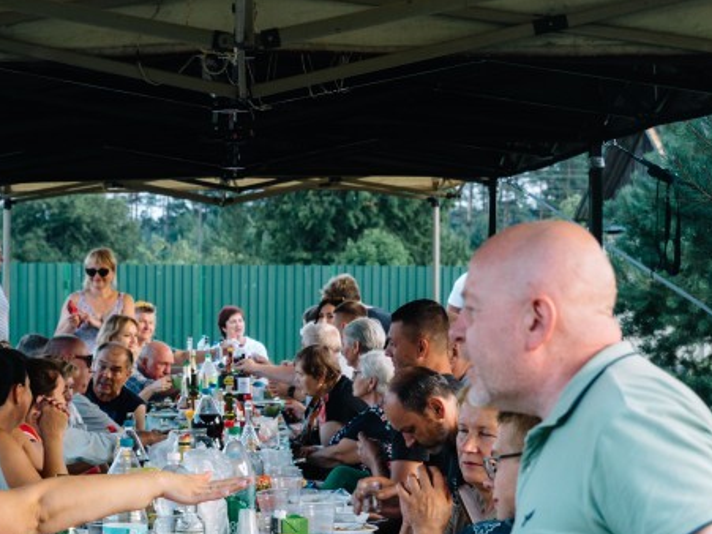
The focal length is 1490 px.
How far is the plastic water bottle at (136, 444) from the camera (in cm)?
737.1
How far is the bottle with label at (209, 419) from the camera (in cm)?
805.5
